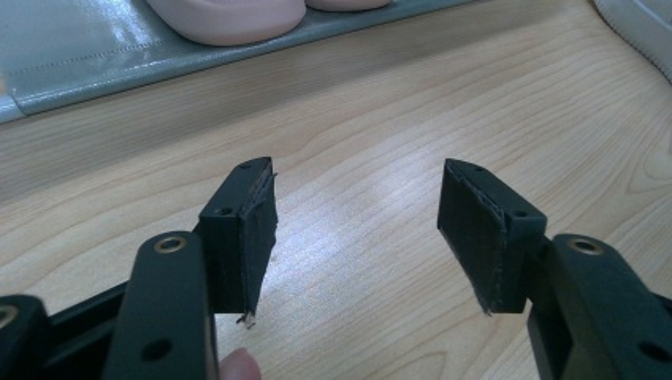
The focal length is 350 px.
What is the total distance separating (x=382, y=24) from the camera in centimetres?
26.6

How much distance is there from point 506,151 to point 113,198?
225 mm

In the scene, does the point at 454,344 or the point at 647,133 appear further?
the point at 647,133

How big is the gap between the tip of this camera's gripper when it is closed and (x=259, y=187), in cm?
3.0

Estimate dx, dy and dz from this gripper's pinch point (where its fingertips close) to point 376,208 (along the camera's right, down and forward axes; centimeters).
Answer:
(1.6, 1.4, 7.4)

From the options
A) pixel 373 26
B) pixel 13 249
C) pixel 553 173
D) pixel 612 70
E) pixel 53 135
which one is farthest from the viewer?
pixel 612 70

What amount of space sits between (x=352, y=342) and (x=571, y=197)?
0.551 ft

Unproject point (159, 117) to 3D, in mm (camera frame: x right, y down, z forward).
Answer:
(-94, -38, 182)

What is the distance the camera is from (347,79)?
0.743 ft

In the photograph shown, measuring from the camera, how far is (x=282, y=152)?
0.614ft

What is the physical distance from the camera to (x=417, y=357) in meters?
0.15

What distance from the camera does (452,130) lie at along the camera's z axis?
223 millimetres

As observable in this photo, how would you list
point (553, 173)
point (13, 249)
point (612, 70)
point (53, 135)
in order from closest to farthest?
point (13, 249), point (53, 135), point (553, 173), point (612, 70)

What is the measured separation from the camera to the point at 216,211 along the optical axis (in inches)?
3.10

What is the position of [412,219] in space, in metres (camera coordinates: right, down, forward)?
(0.041, 0.015, 0.182)

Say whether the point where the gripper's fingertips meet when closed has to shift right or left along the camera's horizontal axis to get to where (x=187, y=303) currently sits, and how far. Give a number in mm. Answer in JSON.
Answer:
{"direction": "left", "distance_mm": 30}

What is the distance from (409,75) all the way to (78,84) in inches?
7.81

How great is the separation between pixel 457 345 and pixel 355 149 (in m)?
0.11

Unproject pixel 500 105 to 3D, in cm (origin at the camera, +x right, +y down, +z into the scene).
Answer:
(11.8, -6.1, 24.6)

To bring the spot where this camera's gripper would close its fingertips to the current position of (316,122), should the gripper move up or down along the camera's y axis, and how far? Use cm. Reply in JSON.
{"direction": "up", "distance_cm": 3.5}

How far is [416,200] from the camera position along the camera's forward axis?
0.620 feet

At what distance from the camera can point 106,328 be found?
6.6 cm

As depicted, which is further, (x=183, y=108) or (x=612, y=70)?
(x=612, y=70)

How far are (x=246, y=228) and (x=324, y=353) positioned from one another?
0.283 ft

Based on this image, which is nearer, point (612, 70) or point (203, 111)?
point (203, 111)

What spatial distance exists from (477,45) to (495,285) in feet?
0.84

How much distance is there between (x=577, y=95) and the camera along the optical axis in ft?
0.90
